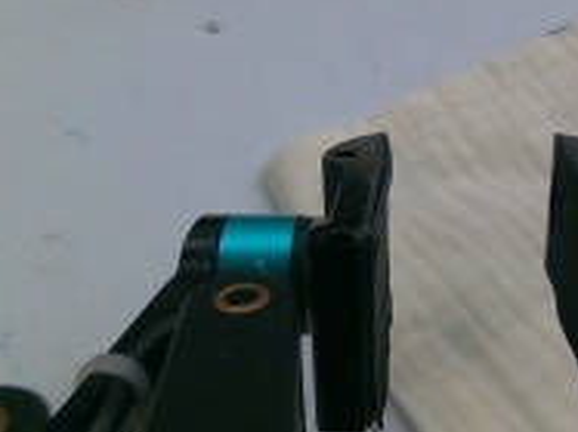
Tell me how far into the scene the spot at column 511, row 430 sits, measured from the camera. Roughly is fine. 16 centimetres
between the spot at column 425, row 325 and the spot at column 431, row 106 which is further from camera the spot at column 431, row 106
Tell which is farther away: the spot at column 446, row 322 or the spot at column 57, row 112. the spot at column 57, row 112
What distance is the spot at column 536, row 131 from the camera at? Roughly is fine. 21 centimetres
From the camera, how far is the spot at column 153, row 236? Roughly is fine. 19 centimetres
